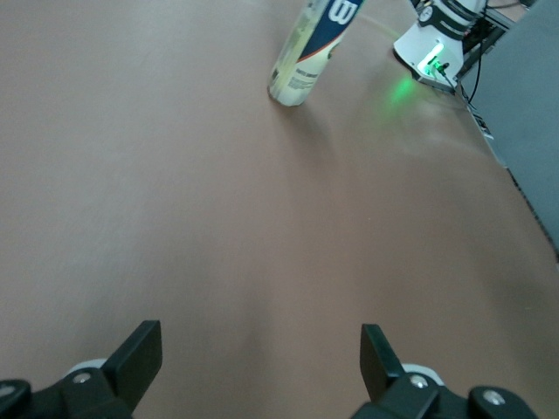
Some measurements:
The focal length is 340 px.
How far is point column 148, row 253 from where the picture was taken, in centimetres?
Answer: 35.0 centimetres
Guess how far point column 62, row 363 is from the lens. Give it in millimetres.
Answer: 271 millimetres
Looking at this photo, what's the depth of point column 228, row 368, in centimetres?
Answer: 32.2 centimetres
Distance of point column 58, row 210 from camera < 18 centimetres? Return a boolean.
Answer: false
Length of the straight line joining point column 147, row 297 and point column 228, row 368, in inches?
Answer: 4.1 inches
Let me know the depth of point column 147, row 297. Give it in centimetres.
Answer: 32.5 centimetres
